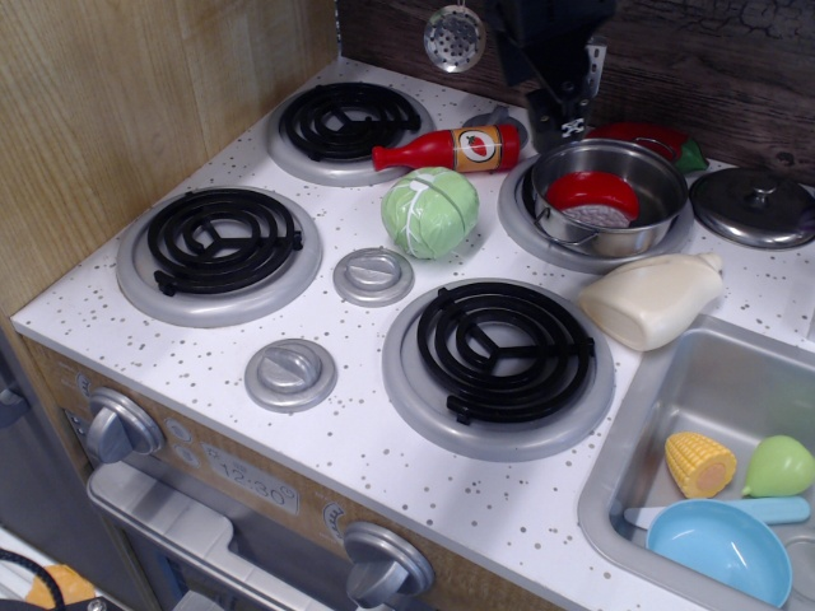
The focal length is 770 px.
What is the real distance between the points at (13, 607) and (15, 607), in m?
0.001
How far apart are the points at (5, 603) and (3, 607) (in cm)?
0.1
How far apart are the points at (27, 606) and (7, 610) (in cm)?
0.7
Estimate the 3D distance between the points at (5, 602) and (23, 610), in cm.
0.8
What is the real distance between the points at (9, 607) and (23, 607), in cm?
0.5
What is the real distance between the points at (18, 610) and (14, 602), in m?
0.004
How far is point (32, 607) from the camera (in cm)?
27.0
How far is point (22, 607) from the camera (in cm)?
27.0
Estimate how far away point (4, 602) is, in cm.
27.1
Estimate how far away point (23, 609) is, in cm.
27.0
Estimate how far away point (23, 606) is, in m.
0.270
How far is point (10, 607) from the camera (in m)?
0.270
